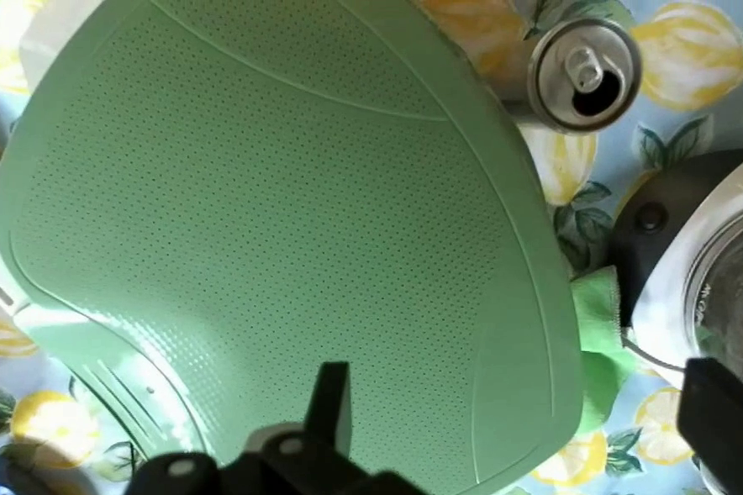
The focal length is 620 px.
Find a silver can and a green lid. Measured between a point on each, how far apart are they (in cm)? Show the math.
Silver can: at (587, 50), depth ≈ 31.3 cm
Green lid: at (298, 219), depth ≈ 23.5 cm
Offset across the image ≈ 16.5 cm
Depth offset = 31.3 − 23.5 = 7.8 cm
Total distance = √(offset across the image² + depth offset²) = √(16.5² + 7.8²) = 18.3 cm
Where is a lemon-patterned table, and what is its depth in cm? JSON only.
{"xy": [659, 424], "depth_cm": 52.5}
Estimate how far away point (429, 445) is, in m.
0.27
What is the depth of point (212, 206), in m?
0.23
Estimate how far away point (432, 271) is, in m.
0.24
